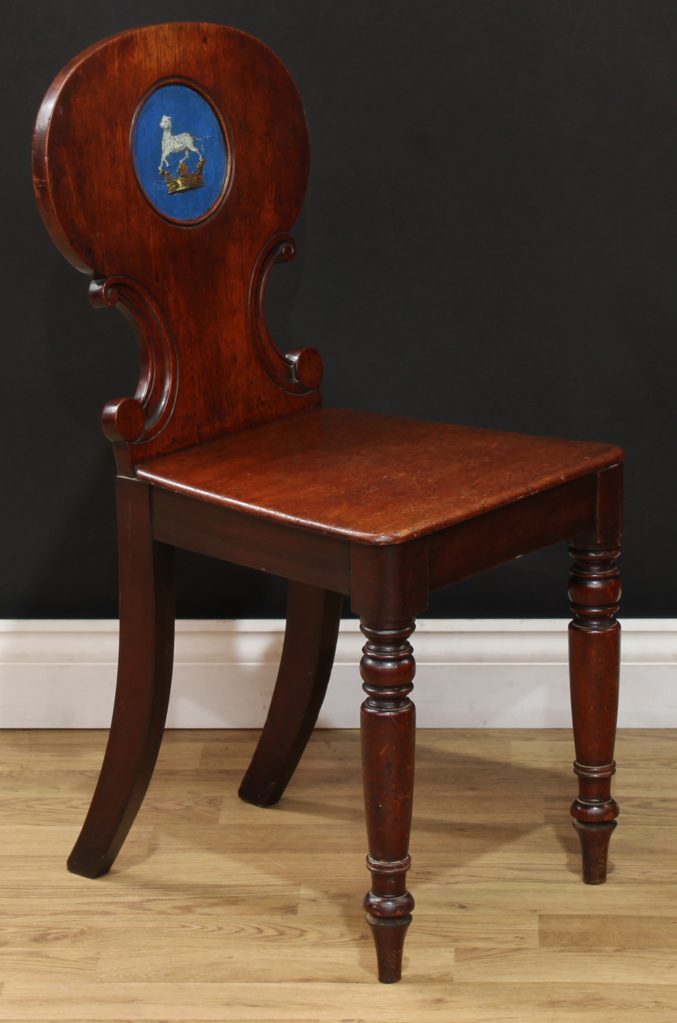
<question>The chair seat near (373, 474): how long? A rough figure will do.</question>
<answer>Somewhere around 0.5 m.</answer>
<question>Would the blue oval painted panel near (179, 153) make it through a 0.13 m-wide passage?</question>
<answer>Yes.</answer>
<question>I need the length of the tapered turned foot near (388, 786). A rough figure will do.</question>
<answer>0.3 m, roughly.</answer>
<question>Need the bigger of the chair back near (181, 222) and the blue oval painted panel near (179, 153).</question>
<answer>That would be the chair back.</answer>
